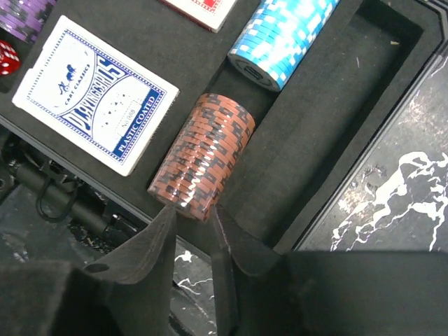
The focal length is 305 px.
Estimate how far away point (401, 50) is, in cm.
19.1
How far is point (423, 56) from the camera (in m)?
0.18
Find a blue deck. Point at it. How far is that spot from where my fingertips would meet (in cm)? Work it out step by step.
Where the fingertips would meet: pixel (192, 210), depth ≈ 14.9 cm
Blue deck: pixel (95, 94), depth ≈ 19.2 cm
Forward = object depth − fingertip depth = 19.2 − 14.9 = 4.3 cm
Right of the fingertips ≈ -6.2 cm
Down from the fingertips ≈ -6.7 cm
Total distance = √(forward² + right² + down²) = √(4.3² + (-6.2)² + (-6.7)²) = 10.1 cm
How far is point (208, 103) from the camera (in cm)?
17.6
